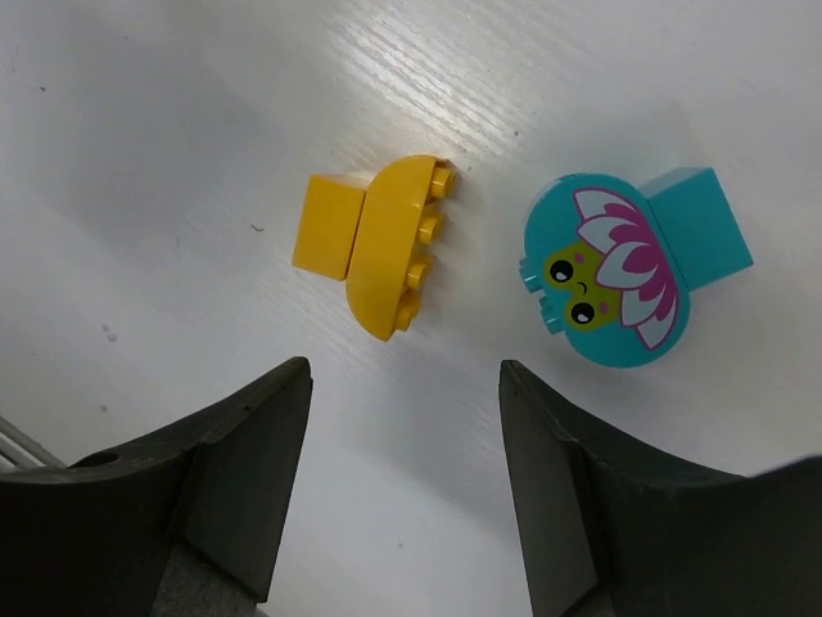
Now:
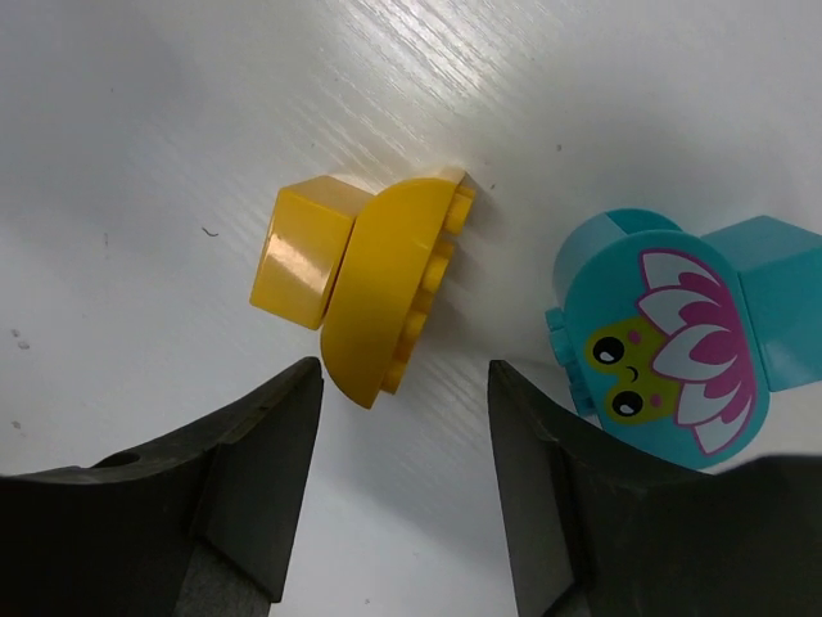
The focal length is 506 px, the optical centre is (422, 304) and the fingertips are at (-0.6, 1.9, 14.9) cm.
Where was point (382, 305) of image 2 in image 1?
[388, 256]
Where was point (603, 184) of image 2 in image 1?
[552, 157]
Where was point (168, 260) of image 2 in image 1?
[226, 254]
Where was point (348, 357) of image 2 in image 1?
[367, 300]
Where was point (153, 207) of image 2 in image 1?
[214, 212]
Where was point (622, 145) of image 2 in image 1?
[563, 126]
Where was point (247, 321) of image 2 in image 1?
[288, 297]
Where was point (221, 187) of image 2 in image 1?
[266, 192]
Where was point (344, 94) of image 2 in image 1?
[353, 111]
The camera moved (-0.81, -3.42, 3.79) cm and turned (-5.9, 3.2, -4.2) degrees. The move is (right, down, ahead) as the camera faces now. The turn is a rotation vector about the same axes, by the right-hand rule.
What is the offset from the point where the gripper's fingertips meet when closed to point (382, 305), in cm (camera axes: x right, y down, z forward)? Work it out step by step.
Same point in image 1: (388, 256)
Lens distortion: small
Corrected for the turn = (388, 256) rotated by (5.9, -3.2, 4.2) degrees = (364, 199)
Parallax in y = 199 − 305 = -106 px
Pixels from centre = 199 − 304 = -105 px
Depth = (focal length × move down − pixels from centre × move ahead) ÷ parallax = (506 × (-3.42) − (-105) × 3.79) ÷ (-106) = (-1730.52 − (-397.95)) ÷ (-106) = -1332.57 ÷ (-106) = 12.6 cm
Right of the camera = (x − centre x) × depth ÷ focal length = (382 − 422) × 12.6 ÷ 506 = -1.0 cm
Down from the camera = (y − centre y) × depth ÷ focal length = (305 − 304) × 12.6 ÷ 506 = 0.0 cm
From the fingertips = (right, down, depth) − fingertips = (-1.0, 0.0, 12.6) − (-0.6, 1.9, 14.9) = (-0.4, -1.9, -2.3) cm
Between the fingers? no
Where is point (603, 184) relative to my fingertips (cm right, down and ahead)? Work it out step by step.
Same point in image 1: (552, 157)
Lens distortion: small
Corrected for the turn = (552, 157) rotated by (5.9, -3.2, 4.2) degrees = (539, 110)
Parallax in y = 110 − 184 = -74 px
Pixels from centre = 110 − 304 = -194 px
Depth = (focal length × move down − pixels from centre × move ahead) ÷ parallax = (506 × (-3.42) − (-194) × 3.79) ÷ (-74) = (-1730.52 − (-735.26)) ÷ (-74) = -995.26 ÷ (-74) = 13.4 cm
Right of the camera = (x − centre x) × depth ÷ focal length = (603 − 422) × 13.4 ÷ 506 = 4.8 cm
Down from the camera = (y − centre y) × depth ÷ focal length = (184 − 304) × 13.4 ÷ 506 = -3.2 cm
From the fingertips = (right, down, depth) − fingertips = (4.8, -3.2, 13.4) − (-0.6, 1.9, 14.9) = (5.4, -5.1, -1.5) cm
Between the fingers? no
